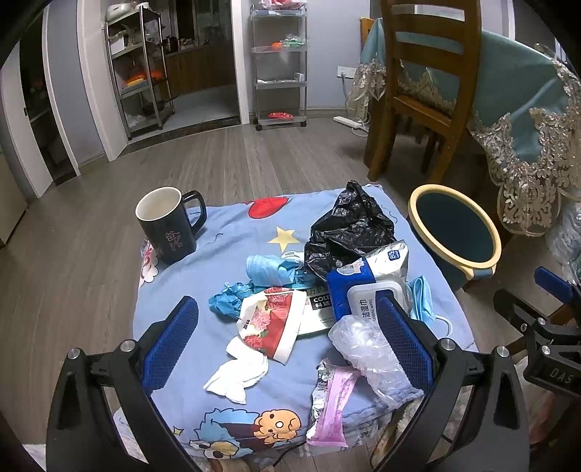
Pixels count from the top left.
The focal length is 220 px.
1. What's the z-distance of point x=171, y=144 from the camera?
Around 1.313 m.
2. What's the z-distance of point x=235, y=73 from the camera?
Around 1.158 m.
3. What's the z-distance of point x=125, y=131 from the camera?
Around 1.448 m.
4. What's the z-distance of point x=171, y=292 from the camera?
Around 0.318 m.
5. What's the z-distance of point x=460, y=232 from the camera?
Around 0.478 m.
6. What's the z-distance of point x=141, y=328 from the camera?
Around 0.271 m.
